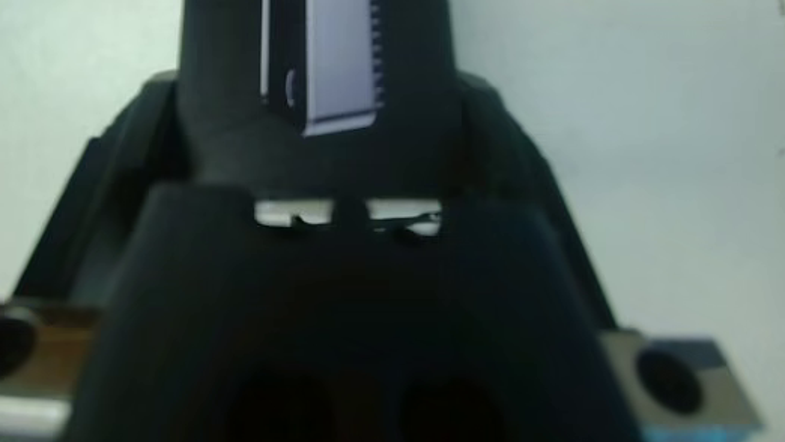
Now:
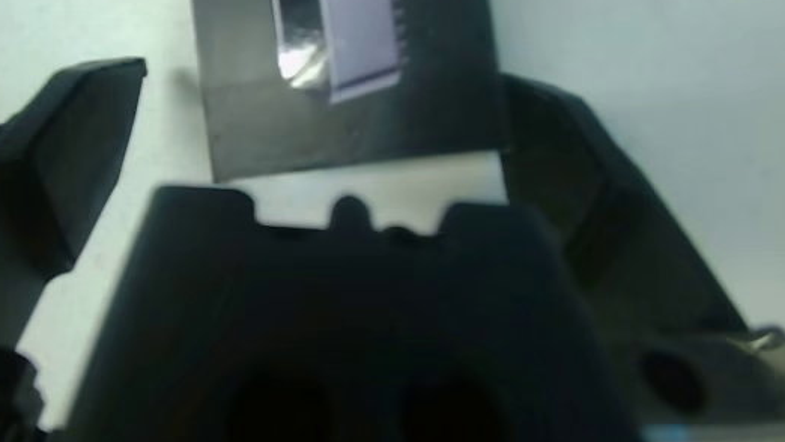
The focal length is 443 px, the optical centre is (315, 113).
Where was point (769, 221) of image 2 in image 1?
[649, 290]
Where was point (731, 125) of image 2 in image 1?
[622, 219]
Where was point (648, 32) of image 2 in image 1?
[566, 150]
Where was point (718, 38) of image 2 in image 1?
[613, 157]
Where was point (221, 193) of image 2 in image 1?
on the gripper
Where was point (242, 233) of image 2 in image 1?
on the gripper
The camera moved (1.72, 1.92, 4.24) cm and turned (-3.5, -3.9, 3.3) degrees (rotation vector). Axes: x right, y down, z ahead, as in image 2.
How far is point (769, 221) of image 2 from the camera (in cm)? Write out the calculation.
Same point in image 1: (649, 290)
Lens distortion: too large to triangulate
Estimated depth ≈ 11.5 cm
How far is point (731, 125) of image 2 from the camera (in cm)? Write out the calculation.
Same point in image 1: (622, 219)
Lens distortion: small
Without the rotation = (622, 219) rotated by (3.5, 3.9, -3.3) degrees = (670, 176)
Shift in x = 670 - 731 = -61 px
Pixels from centre = 670 - 315 = 355 px
Depth = (focal length * move right - pixels from centre * move ahead) / shift = (443 * 1.72 - 355 * 4.24) / (-61) = (761.96 - 1505.2) / (-61) = -743.24 / (-61) = 12.2 cm
